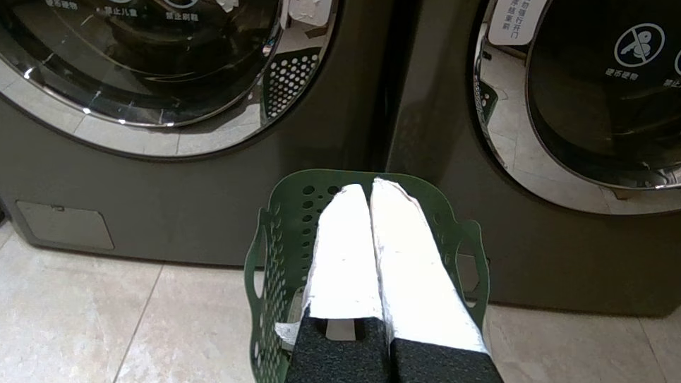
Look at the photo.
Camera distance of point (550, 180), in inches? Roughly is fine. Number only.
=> 27
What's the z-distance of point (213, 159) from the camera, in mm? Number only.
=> 759
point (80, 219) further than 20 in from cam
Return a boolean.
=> True
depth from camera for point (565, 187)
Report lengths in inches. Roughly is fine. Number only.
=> 28
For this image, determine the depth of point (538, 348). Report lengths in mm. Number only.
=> 912
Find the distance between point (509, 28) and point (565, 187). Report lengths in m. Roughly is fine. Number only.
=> 0.27
